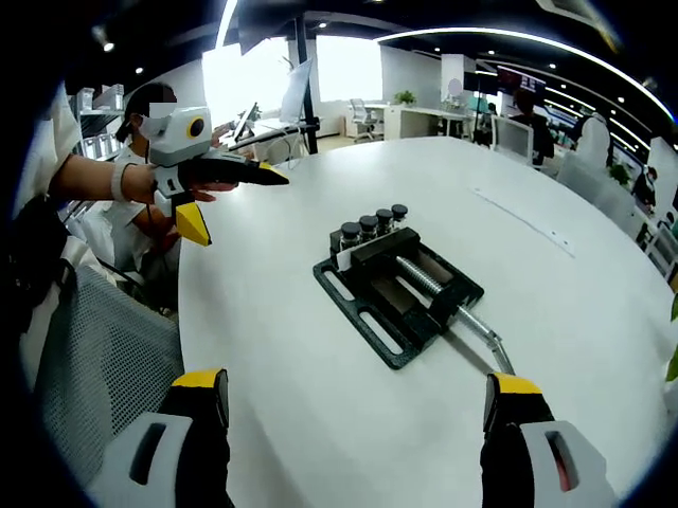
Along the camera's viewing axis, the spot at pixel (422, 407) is 0.139 metres out.
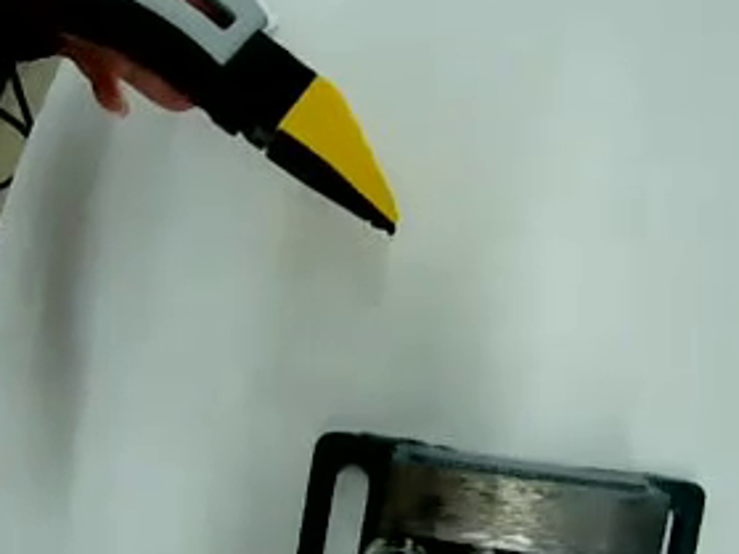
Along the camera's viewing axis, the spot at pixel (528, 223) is 0.200 metres out.
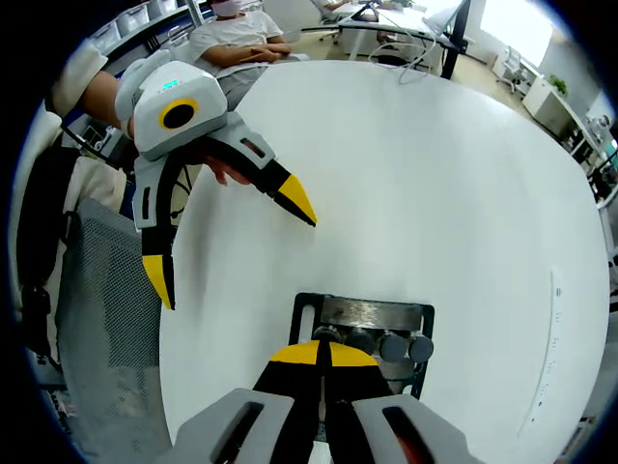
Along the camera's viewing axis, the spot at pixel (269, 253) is 0.210 metres out.
